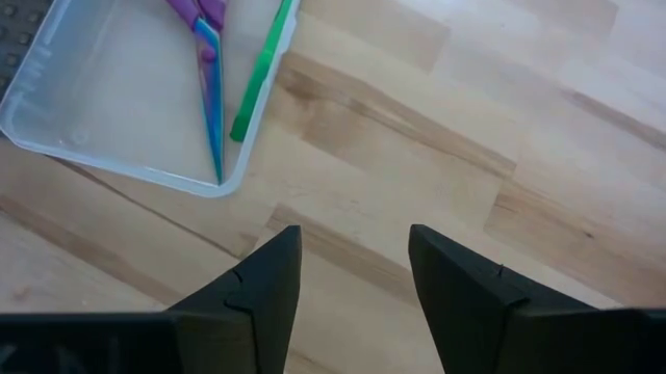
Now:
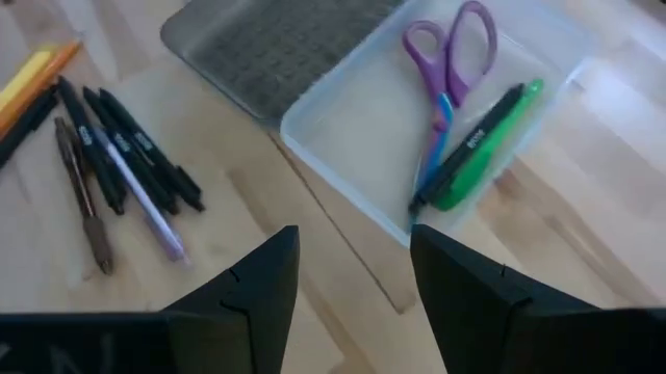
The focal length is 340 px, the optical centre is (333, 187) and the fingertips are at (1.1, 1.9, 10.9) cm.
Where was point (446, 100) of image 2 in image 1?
[205, 24]
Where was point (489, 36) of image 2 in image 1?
out of view
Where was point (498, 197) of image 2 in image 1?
[296, 102]
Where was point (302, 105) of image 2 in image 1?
[23, 95]
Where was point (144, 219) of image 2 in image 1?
out of view
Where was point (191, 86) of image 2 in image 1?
out of view
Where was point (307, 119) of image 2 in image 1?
[40, 106]
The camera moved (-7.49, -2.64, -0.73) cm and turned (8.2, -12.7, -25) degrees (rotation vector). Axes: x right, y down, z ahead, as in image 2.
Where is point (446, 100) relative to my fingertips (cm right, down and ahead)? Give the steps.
Match in image 1: (205, 24)
Lens distortion: small
With the camera's turn undone = (205, 24) rotated by (-8.2, 12.7, 25) degrees = (351, 64)
Disparity in x = 351 - 446 = -95 px
Pixels from centre = 351 - 333 = 18 px
Depth = (focal length * move right - pixels from centre * move ahead) / disparity = (340 * (-7.49) - 18 * (-0.73)) / (-95) = (-2546.6 - (-13.14)) / (-95) = -2533.46 / (-95) = 26.7 cm
Right of the camera = (x - centre x) * depth / focal length = (446 - 333) * 26.7 / 340 = 8.9 cm
Down from the camera = (y - centre y) * depth / focal length = (100 - 187) * 26.7 / 340 = -6.8 cm
From the fingertips = (right, down, depth) - fingertips = (8.9, -6.8, 26.7) - (1.1, 1.9, 10.9) = (7.8, -8.7, 15.8) cm
Would closing now pinch that exact spot? no
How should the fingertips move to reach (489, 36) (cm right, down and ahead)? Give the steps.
Match in image 1: out of view, so can't triangulate
Estimated depth ~ 28.3 cm
Right of the camera ~ 13.2 cm
Down from the camera ~ -12.7 cm
From the fingertips = (right, down, depth) - fingertips = (13.2, -12.7, 28.3) - (1.1, 1.9, 10.9) = (12.1, -14.6, 17.4) cm
Would closing now pinch that exact spot? no
